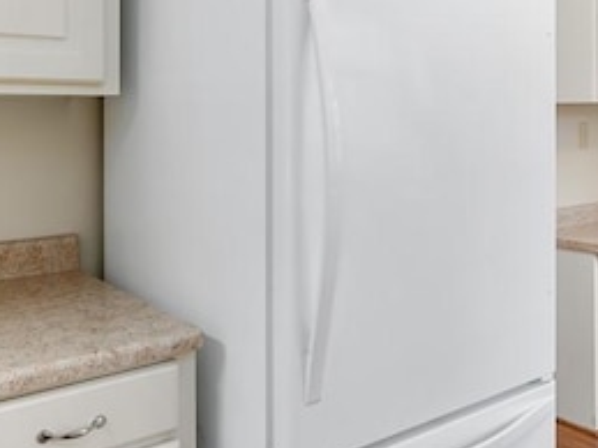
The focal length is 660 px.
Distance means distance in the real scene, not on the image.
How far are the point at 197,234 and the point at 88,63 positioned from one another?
0.43 metres

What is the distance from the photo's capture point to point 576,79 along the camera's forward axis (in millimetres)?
2981

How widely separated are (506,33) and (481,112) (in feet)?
0.60

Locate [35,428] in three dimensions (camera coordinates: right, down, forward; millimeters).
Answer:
(-430, 325, 1085)

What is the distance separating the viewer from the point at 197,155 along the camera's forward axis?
1.30 metres

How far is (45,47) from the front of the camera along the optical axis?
126cm

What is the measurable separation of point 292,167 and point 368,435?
513 mm

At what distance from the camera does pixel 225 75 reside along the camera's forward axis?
3.92ft

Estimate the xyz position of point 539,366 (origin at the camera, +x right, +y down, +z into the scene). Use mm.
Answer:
(522, 301, 1643)

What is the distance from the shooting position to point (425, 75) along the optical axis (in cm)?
125

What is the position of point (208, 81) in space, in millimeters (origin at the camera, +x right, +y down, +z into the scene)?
(-176, -275, 1239)

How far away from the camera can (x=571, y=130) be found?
134 inches

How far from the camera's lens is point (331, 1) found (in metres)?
1.09

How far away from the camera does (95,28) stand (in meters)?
1.33

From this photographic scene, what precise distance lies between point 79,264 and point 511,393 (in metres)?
1.06

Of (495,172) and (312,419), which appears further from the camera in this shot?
(495,172)

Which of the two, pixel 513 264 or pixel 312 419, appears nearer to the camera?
pixel 312 419

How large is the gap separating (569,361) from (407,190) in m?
2.15

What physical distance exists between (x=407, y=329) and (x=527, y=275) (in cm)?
40

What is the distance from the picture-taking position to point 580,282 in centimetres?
301
